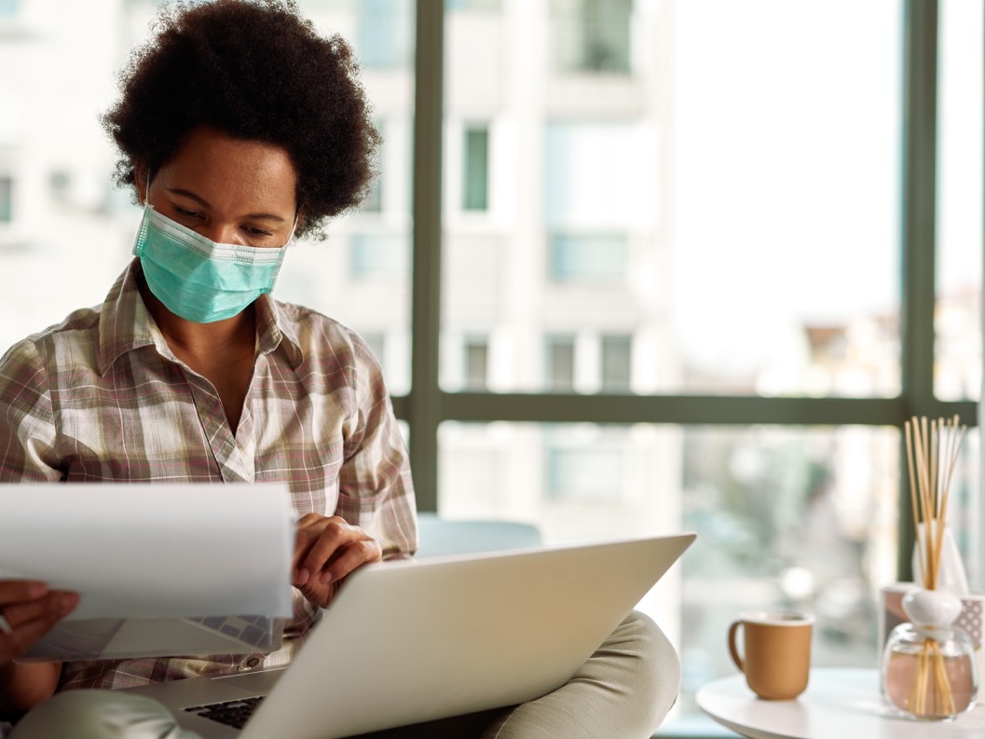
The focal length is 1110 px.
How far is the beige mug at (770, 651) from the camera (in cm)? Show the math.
Endpoints: (770, 612), (770, 700)
Physical size ≈ 13.6 cm
Apparent size = 700 - 612 = 88 px
Depth = focal length · physical size / apparent size = 1110 · 13.6 / 88 = 171.5 cm
